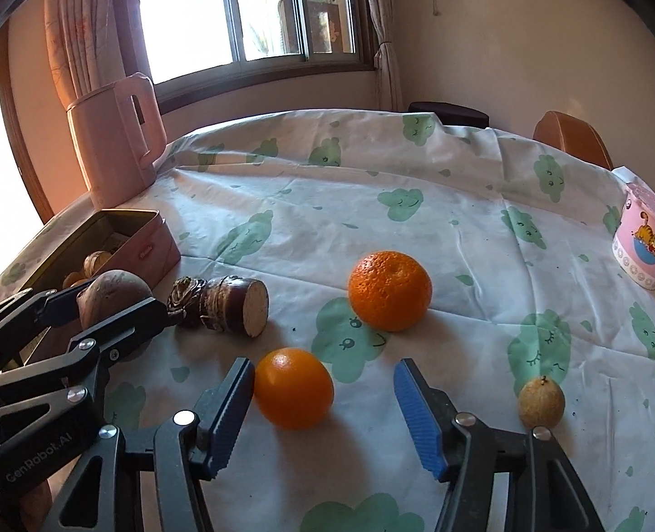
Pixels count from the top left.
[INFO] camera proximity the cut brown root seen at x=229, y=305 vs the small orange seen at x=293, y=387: the small orange
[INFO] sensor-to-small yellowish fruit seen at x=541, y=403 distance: 8.9 centimeters
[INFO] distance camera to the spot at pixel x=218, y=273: 20.2 centimeters
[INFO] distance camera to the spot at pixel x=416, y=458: 9.7 centimeters
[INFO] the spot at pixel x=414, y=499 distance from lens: 8.2 centimeters
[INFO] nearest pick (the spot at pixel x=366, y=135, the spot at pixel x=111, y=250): the spot at pixel x=111, y=250
